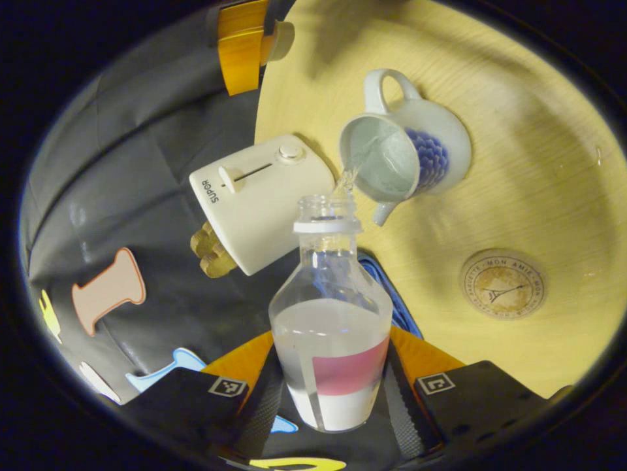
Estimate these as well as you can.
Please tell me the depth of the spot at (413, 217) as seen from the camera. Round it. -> Estimated at 21cm.
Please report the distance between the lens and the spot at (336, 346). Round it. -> Looks like 8cm.
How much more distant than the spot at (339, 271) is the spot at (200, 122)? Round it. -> The spot at (200, 122) sits 36cm further back.
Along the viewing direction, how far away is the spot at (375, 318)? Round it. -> Maybe 9cm.
